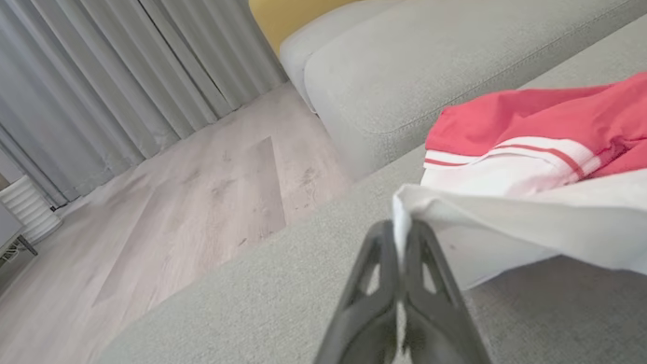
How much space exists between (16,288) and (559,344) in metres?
2.667

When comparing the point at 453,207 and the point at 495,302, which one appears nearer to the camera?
the point at 453,207

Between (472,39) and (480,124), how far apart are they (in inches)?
18.21

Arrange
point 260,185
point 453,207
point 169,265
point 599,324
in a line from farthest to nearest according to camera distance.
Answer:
point 260,185 → point 169,265 → point 599,324 → point 453,207

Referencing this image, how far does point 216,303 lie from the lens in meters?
0.376

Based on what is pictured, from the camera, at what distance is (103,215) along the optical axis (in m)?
2.772

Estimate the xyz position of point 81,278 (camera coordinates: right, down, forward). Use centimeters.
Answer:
(-95.2, 38.8, 195.8)

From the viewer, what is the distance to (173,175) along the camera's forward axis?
2777 mm

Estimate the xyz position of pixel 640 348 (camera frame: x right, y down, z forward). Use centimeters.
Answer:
(12.0, 6.4, 15.3)

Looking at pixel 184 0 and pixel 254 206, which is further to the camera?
pixel 184 0

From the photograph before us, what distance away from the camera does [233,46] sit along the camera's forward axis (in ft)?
11.649

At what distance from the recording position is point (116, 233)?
228.8 centimetres

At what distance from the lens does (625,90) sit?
0.213m

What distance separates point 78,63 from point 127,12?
0.498 meters

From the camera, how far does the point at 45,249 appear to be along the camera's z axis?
274.4cm

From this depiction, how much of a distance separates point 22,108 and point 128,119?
26.63 inches

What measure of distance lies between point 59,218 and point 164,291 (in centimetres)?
211.0

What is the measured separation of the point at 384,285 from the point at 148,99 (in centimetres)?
379.4

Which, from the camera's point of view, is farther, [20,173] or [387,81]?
[20,173]

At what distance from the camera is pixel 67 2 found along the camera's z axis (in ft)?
10.963

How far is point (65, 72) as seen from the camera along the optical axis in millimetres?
3479

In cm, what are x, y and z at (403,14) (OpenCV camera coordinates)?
(20.9, -43.6, 118.0)

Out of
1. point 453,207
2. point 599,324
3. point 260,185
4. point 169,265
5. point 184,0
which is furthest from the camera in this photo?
point 184,0
